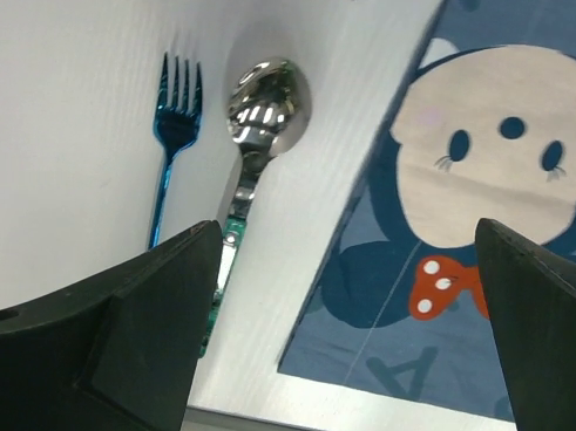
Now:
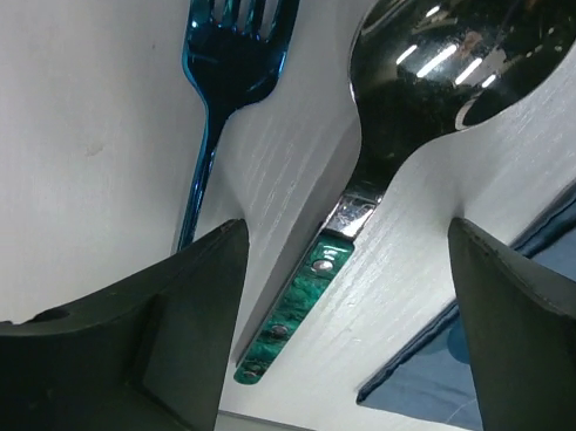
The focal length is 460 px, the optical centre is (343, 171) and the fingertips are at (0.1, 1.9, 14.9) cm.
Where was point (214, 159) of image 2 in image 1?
[168, 181]
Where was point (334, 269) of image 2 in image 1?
[238, 240]
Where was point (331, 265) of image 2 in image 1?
[235, 237]
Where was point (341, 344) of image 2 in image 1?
[257, 312]
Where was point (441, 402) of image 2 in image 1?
[336, 362]
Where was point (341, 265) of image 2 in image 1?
[242, 236]
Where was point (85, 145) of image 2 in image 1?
[98, 181]
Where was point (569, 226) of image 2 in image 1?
[357, 200]
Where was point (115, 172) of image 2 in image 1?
[113, 197]
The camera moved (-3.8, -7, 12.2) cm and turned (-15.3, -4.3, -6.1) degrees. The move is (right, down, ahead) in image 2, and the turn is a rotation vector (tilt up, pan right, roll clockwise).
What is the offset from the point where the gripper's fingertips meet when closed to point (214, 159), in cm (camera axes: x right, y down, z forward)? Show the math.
In image 1: (168, 181)
Lens distortion: small
With the camera's turn undone = (168, 181) rotated by (15.3, 4.3, 6.1) degrees = (208, 40)
Shift in y = 40 - 159 = -119 px
Pixels from centre = 40 - 171 = -131 px
Depth = (focal length · move down - pixels from centre · move ahead) / shift = (460 · (-7) - (-131) · 12.2) / (-119) = (-3220 - (-1598.2)) / (-119) = -1621.8 / (-119) = 13.6 cm
Right of the camera = (x - centre x) · depth / focal length = (214 - 343) · 13.6 / 460 = -3.8 cm
Down from the camera = (y - centre y) · depth / focal length = (159 - 171) · 13.6 / 460 = -0.4 cm
Offset = (right, down, depth) - fingertips = (-3.8, -0.4, 13.6) - (0.1, 1.9, 14.9) = (-3.9, -2.3, -1.3) cm
Between the fingers? no
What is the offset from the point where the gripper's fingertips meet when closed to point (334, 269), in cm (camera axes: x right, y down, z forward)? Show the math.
In image 1: (238, 240)
Lens distortion: small
With the camera's turn undone = (238, 240) rotated by (15.3, 4.3, 6.1) degrees = (274, 107)
Shift in y = 107 - 269 = -162 px
Pixels from centre = 107 - 171 = -64 px
Depth = (focal length · move down - pixels from centre · move ahead) / shift = (460 · (-7) - (-64) · 12.2) / (-162) = (-3220 - (-780.8)) / (-162) = -2439.2 / (-162) = 15.1 cm
Right of the camera = (x - centre x) · depth / focal length = (334 - 343) · 15.1 / 460 = -0.3 cm
Down from the camera = (y - centre y) · depth / focal length = (269 - 171) · 15.1 / 460 = 3.2 cm
Offset = (right, down, depth) - fingertips = (-0.3, 3.2, 15.1) - (0.1, 1.9, 14.9) = (-0.4, 1.3, 0.2) cm
Between the fingers? yes
